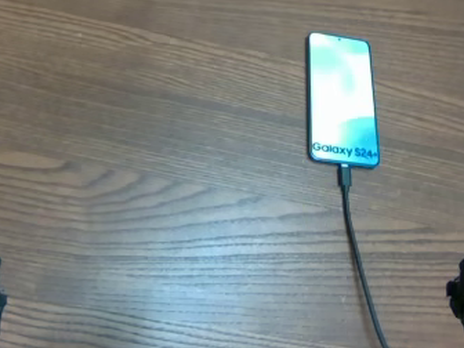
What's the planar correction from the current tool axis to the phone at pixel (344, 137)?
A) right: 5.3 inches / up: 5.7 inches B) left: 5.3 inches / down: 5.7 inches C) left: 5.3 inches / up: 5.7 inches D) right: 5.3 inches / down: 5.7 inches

D

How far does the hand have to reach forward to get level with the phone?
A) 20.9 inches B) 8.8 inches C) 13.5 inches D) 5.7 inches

C

